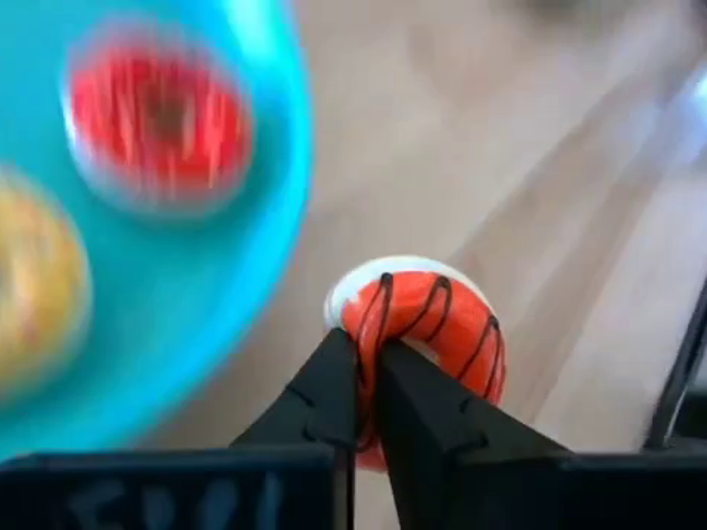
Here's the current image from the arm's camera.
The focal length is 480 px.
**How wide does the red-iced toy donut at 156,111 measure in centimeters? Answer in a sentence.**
A gripper closing on the red-iced toy donut at 156,111 needs an opening of about 4.8 cm.

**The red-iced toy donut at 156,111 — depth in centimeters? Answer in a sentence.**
The distance from the camera to the red-iced toy donut at 156,111 comes out to 12.4 cm.

